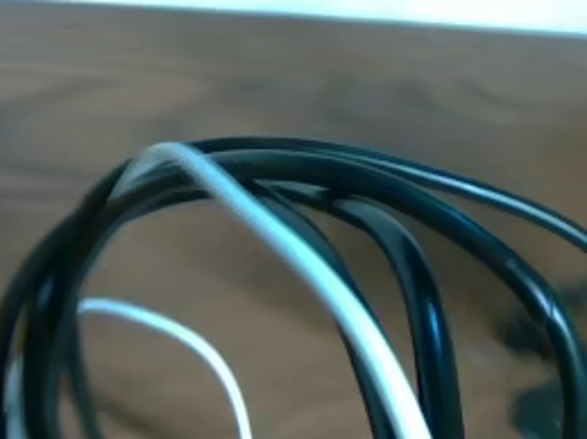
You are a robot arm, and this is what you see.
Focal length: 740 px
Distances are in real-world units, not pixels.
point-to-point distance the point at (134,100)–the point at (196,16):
10 cm
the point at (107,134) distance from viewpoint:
47 cm
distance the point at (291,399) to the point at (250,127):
19 cm
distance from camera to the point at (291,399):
43 cm
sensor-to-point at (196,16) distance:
56 cm
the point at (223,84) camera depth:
54 cm
